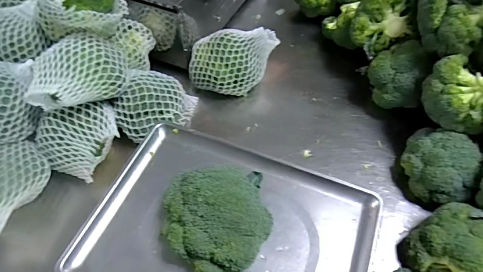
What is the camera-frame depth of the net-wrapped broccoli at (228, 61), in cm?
67.1
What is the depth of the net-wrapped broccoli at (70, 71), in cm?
54.2
